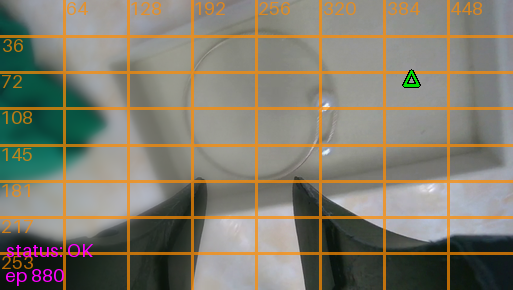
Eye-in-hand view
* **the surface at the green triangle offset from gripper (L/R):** Right 102 millimetres.
